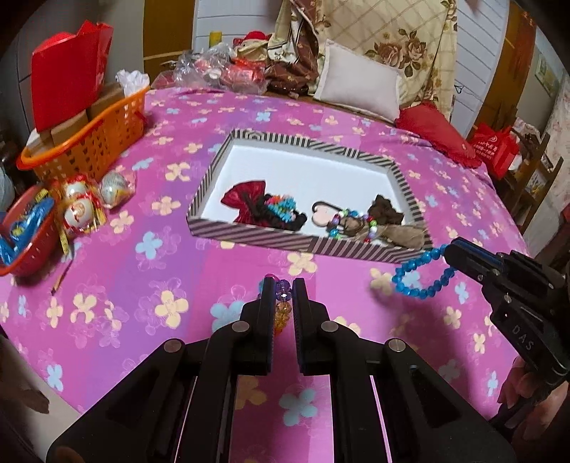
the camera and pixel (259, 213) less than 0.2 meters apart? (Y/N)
N
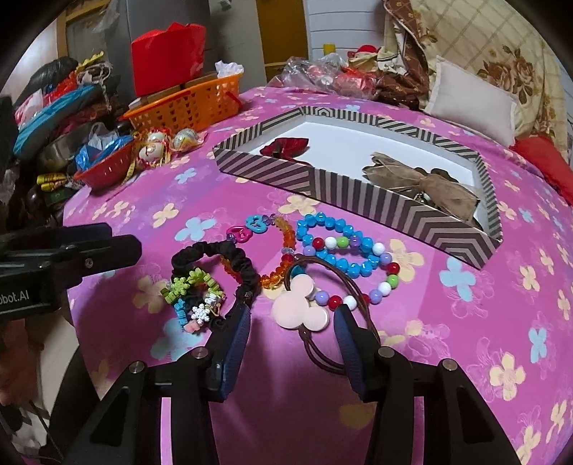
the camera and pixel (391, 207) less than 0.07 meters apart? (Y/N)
N
